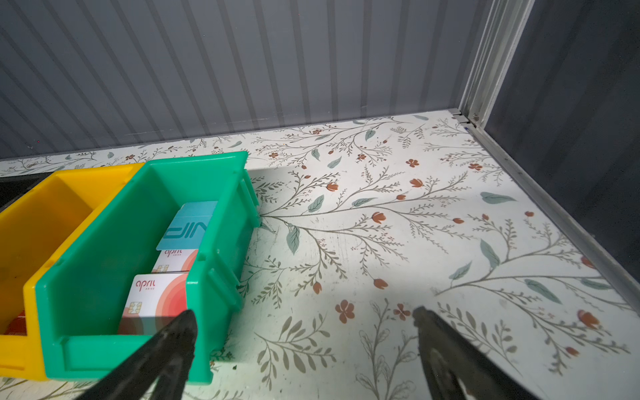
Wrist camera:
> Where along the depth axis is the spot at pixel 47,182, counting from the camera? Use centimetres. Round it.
25
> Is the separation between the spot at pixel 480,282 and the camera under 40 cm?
yes
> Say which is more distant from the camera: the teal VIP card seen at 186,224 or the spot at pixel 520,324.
teal VIP card seen at 186,224
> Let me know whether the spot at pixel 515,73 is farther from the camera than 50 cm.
no
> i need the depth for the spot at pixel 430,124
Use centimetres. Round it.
38
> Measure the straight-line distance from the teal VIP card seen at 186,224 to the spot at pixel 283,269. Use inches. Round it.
5
